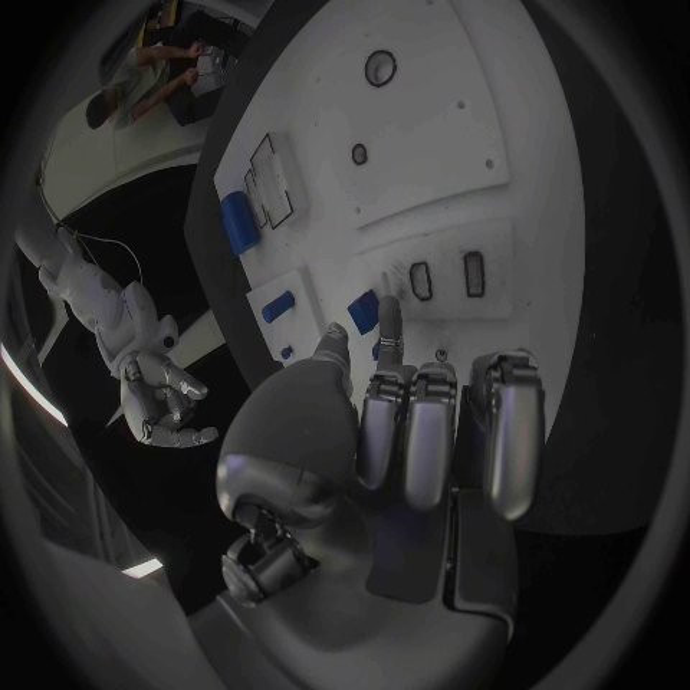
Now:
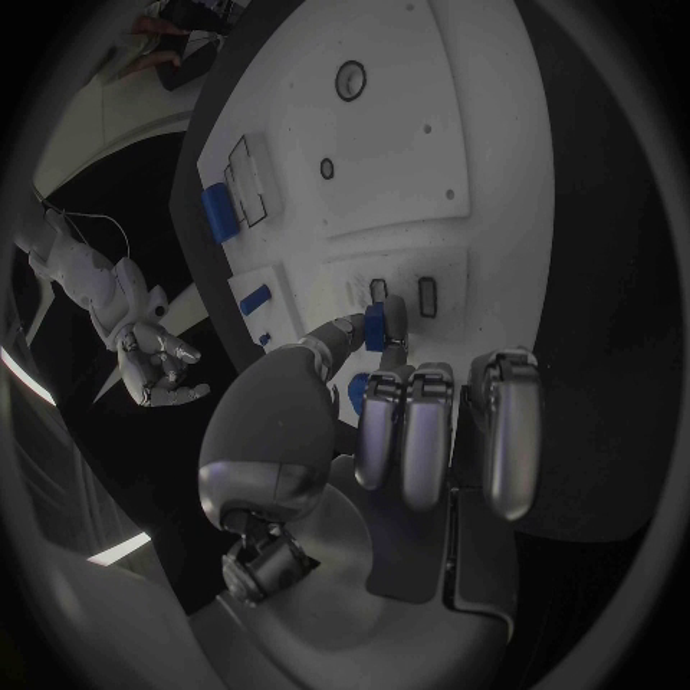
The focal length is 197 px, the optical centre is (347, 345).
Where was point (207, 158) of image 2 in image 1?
[225, 171]
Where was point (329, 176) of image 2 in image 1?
[362, 161]
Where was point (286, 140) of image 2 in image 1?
[312, 135]
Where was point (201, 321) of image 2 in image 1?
[214, 350]
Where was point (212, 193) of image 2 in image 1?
[231, 200]
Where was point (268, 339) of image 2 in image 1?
[290, 353]
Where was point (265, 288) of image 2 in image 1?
[288, 294]
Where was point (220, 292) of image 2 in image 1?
[236, 313]
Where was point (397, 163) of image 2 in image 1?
[434, 138]
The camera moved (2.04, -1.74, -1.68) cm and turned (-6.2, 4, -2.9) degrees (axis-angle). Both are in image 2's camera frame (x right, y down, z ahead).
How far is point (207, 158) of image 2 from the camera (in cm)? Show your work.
Same point in image 1: (225, 171)
Lens distortion: too large to triangulate
Depth by eye ~ 18.4 cm
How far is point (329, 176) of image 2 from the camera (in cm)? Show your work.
Same point in image 1: (362, 161)
Lens distortion: too large to triangulate
Depth by eye ~ 11.6 cm
